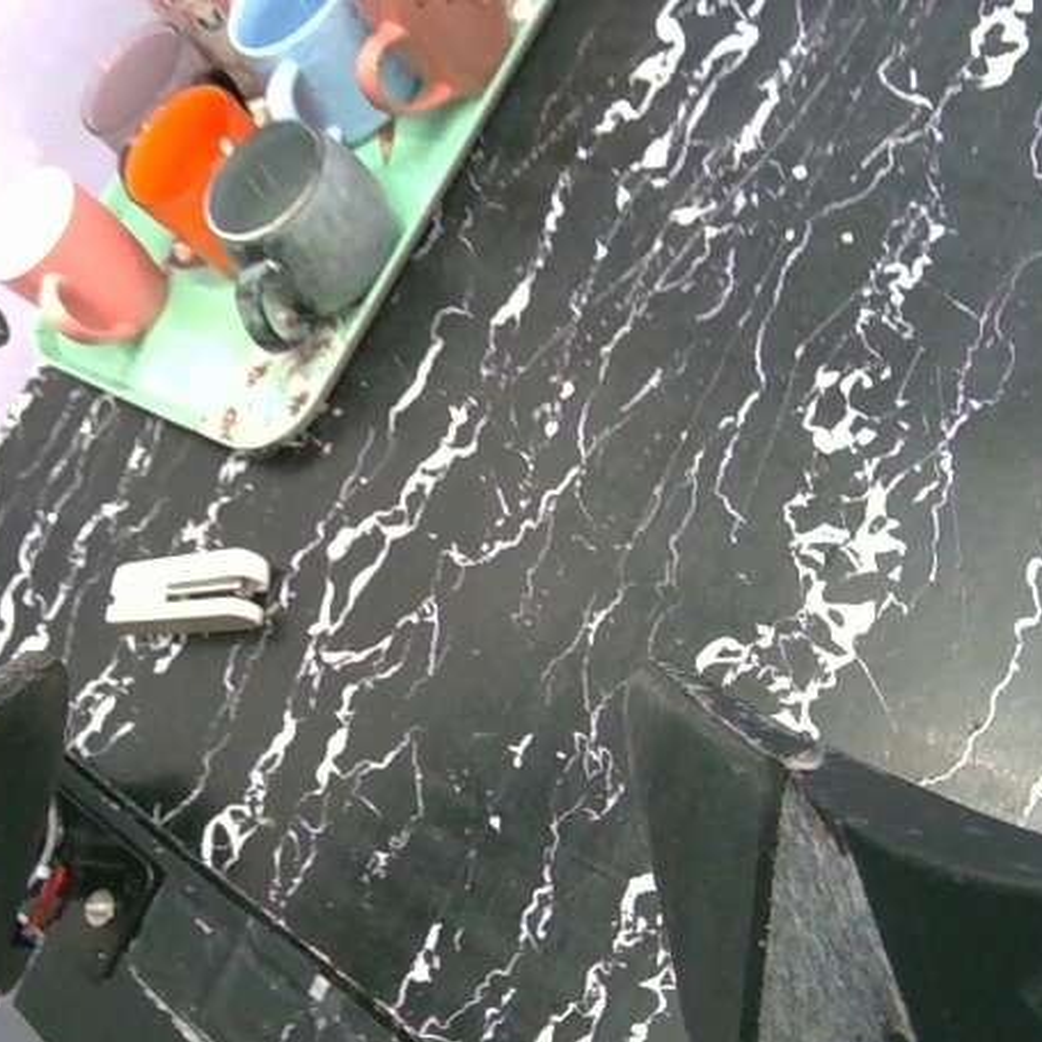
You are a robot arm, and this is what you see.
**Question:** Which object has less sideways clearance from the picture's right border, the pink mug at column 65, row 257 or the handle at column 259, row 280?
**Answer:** the handle

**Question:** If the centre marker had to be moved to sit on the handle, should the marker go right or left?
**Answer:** left

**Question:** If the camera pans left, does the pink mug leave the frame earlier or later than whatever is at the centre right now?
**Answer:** later

